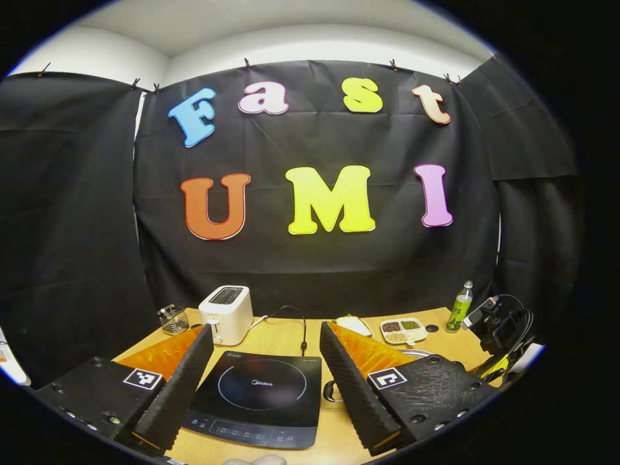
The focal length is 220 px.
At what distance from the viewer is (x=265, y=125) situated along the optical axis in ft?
2.55

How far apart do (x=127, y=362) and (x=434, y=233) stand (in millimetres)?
958

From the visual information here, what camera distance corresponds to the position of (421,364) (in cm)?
7.3

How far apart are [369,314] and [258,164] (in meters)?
0.82

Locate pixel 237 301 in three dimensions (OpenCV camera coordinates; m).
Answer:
(-0.204, 0.229, 0.573)

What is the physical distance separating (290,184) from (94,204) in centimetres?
79.5

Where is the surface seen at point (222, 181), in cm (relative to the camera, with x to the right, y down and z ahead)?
(-33.5, -23.2, 77.6)

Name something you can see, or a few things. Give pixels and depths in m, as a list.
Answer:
- cooktop (259, 397): 0.301 m

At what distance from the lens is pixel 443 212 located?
77.8cm

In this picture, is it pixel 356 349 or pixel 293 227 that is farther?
pixel 293 227

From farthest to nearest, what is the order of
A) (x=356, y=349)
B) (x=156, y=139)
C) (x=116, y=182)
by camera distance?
(x=156, y=139) → (x=116, y=182) → (x=356, y=349)

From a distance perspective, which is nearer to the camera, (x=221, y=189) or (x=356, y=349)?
(x=356, y=349)

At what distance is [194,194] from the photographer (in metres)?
0.76

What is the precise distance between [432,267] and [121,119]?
1567 mm

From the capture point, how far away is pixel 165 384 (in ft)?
0.17

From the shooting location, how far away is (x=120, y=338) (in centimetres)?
53.3

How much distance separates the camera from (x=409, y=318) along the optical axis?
659 millimetres

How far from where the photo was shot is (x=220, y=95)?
0.75m
